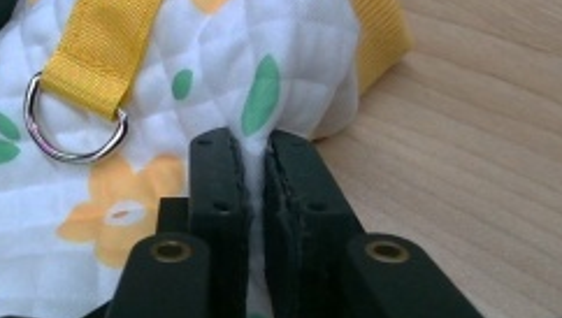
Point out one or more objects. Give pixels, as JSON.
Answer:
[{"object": "metal ring", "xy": [73, 126]}]

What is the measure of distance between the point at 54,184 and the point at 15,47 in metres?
0.03

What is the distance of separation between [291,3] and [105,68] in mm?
40

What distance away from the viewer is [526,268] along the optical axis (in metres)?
0.12

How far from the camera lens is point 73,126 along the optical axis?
0.302 ft

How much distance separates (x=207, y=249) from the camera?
6.9 centimetres

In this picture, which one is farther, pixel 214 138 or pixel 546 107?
pixel 546 107

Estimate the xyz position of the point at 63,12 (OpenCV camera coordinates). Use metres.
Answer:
(-0.048, -0.032, 0.104)

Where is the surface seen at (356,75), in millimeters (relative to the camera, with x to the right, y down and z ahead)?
(18, -21, 130)

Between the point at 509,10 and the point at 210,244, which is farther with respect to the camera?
the point at 509,10

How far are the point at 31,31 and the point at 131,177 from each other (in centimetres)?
3.8

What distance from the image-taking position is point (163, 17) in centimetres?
10.3

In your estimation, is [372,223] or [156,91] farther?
[372,223]

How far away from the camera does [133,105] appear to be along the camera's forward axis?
0.300 feet

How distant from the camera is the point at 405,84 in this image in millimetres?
146

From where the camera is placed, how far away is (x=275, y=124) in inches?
3.71

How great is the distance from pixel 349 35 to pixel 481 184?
0.191 feet

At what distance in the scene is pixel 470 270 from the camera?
124mm
